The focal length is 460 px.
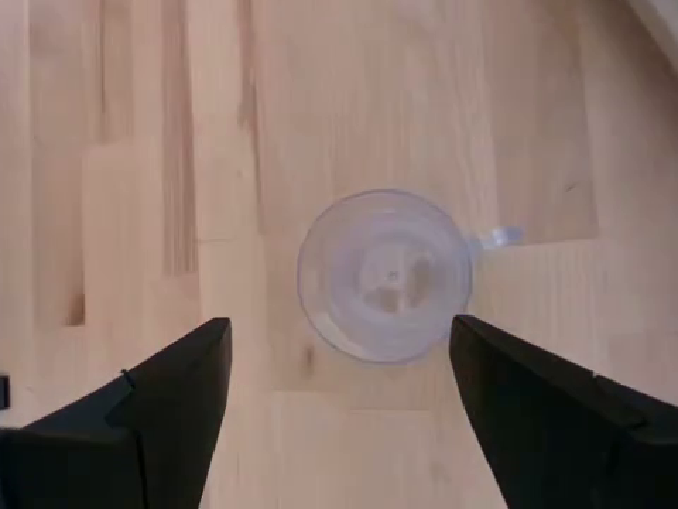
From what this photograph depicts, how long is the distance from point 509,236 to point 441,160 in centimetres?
5.8

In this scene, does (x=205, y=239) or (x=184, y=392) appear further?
(x=205, y=239)

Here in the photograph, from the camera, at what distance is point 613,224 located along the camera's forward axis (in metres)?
0.25

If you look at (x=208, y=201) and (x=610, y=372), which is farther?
(x=208, y=201)

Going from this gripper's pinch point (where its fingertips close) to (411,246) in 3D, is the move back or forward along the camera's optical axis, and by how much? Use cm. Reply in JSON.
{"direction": "forward", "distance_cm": 16.5}

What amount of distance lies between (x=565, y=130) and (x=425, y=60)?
3.46 inches

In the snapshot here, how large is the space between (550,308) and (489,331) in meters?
0.18

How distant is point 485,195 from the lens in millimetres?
267

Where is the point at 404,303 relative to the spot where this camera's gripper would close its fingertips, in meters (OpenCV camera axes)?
(0.038, 0.009, 0.164)

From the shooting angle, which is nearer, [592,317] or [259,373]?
[592,317]

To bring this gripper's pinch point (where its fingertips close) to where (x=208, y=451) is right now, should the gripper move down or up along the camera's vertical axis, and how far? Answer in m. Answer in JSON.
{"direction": "down", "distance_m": 0.019}

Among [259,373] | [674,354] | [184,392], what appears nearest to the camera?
[184,392]

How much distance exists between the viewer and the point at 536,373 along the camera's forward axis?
0.08m

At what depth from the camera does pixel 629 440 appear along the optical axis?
0.06 metres

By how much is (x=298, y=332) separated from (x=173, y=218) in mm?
118

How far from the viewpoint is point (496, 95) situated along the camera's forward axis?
0.879ft

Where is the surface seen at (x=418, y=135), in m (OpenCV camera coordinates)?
(0.046, -0.070, 0.276)

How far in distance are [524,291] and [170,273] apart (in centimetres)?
22.2

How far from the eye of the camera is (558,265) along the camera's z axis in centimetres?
25.9

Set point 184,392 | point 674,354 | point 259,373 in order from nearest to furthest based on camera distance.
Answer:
point 184,392 → point 674,354 → point 259,373

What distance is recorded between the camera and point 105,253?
1.038ft

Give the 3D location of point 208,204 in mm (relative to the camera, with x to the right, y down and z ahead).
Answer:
(-88, -34, 301)

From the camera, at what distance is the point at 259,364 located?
290mm

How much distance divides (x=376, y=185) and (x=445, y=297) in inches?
3.04

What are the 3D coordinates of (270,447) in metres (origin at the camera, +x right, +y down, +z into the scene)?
(-0.044, 0.123, 0.286)

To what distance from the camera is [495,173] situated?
267mm

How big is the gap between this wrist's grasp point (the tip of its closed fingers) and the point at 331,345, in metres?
0.17
